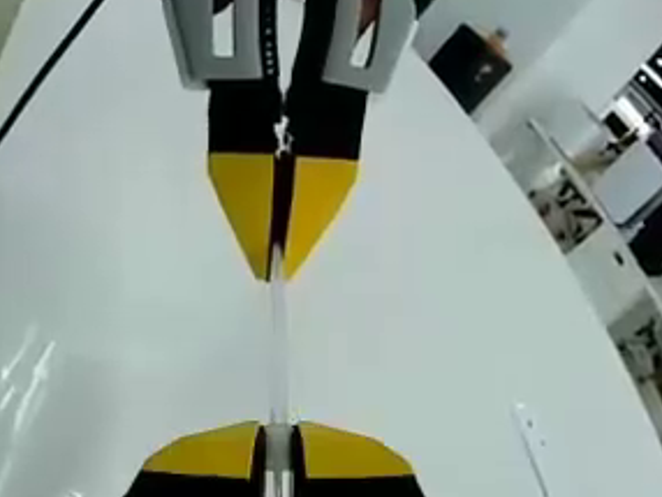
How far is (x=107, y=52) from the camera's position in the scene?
471 mm

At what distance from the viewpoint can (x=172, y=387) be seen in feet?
0.997

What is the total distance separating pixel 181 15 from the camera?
0.136m

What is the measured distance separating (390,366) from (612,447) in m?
0.516

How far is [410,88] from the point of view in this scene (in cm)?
113.1

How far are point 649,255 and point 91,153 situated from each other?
2671 mm

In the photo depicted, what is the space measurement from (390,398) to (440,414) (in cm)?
7.1

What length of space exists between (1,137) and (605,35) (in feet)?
9.919

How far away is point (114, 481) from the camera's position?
23.9 centimetres

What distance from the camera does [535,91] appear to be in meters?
2.606

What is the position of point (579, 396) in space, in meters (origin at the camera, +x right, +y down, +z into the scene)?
(0.401, 0.245, 0.697)

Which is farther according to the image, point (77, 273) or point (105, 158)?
point (105, 158)

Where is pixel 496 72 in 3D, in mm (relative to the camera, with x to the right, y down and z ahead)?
(930, -934, 2475)

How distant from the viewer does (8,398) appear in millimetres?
224

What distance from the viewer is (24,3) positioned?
421 mm

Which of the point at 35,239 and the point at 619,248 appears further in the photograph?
the point at 619,248
